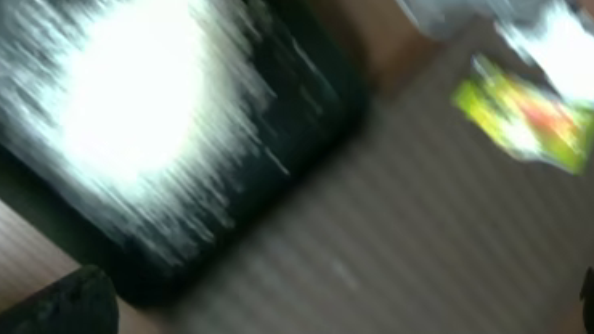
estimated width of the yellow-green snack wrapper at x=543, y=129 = 2.3 in
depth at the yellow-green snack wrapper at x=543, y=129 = 17.2 in
